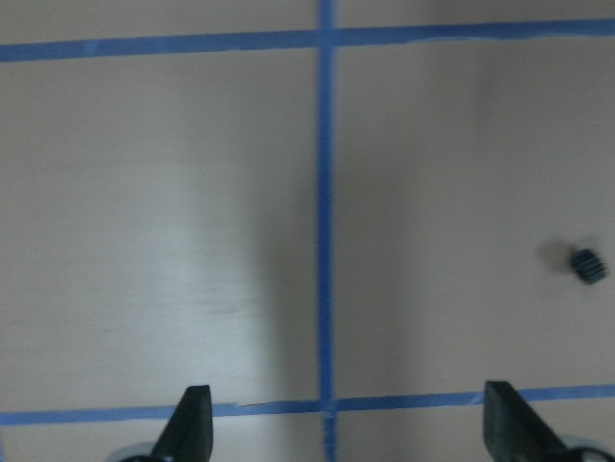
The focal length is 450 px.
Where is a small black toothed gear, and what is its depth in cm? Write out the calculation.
Location: (586, 264)
Endpoints: (578, 251), (598, 281)
Size in pixels = sqrt((598 - 578)^2 + (281 - 251)^2) = 36 px
Actual size ≈ 2.6 cm
Distance from the camera = focal length * actual size / size in pixels = 450 * 2.6 / 36 = 32.5 cm
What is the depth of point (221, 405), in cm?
33.4
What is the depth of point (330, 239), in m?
0.305
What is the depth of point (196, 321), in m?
0.318
